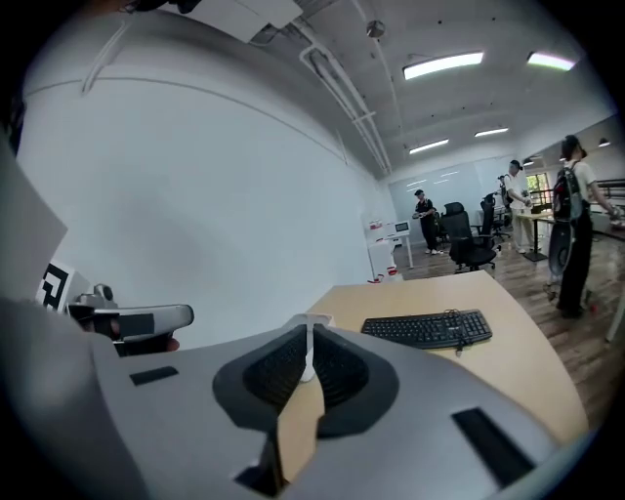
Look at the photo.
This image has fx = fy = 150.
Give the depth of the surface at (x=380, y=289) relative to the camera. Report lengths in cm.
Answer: 83.8 cm.
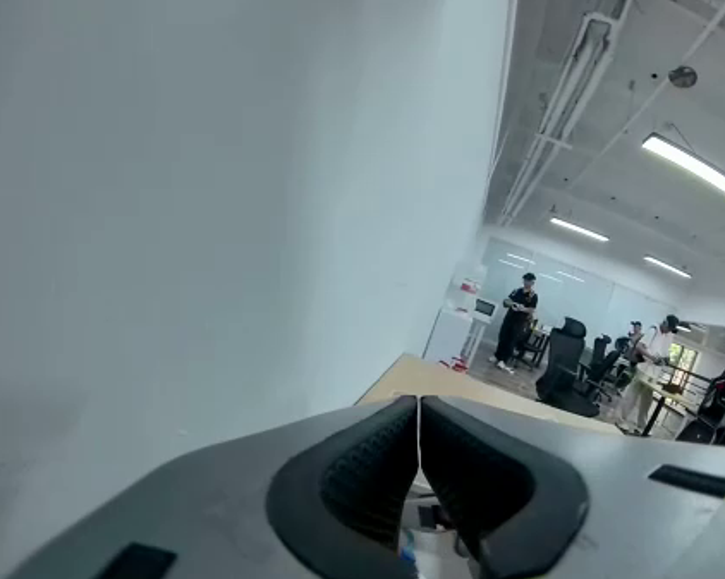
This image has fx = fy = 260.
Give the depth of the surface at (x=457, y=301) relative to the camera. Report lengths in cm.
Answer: 206.0 cm.
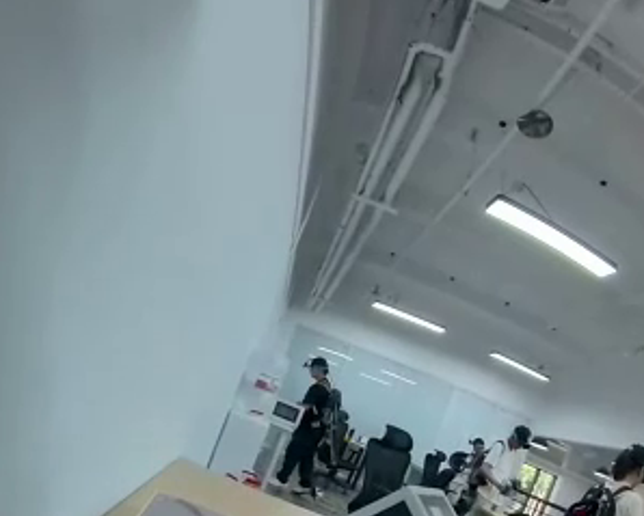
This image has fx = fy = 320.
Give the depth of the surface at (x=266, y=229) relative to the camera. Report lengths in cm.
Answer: 127.7 cm.
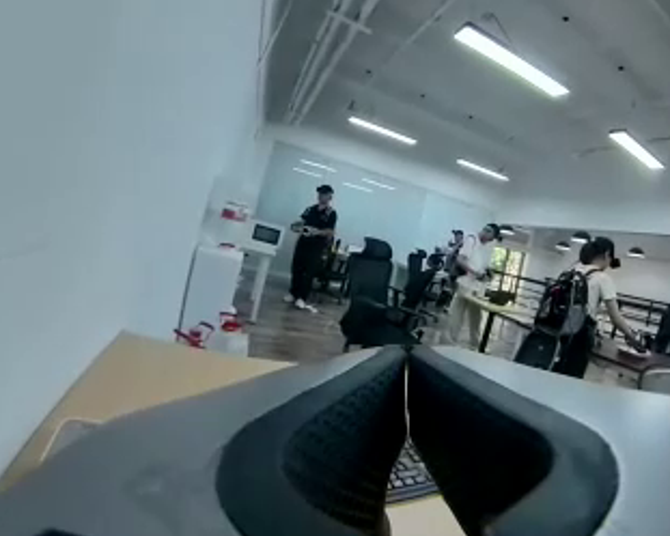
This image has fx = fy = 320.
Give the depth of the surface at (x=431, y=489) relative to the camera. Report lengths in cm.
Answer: 55.4 cm.
